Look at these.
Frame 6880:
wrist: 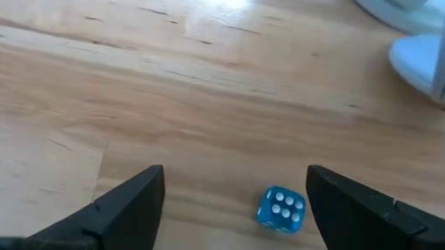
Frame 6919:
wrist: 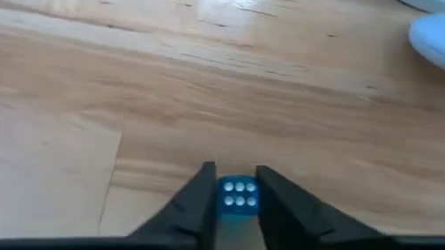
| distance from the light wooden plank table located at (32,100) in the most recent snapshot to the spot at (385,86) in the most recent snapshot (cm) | 15 |
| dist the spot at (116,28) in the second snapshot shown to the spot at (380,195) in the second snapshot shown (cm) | 13 |
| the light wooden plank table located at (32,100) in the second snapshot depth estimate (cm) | 10 |
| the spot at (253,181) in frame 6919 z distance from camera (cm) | 10 |
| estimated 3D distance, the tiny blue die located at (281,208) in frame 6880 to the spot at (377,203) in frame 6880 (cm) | 4 |
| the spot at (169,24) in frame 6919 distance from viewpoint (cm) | 12 |
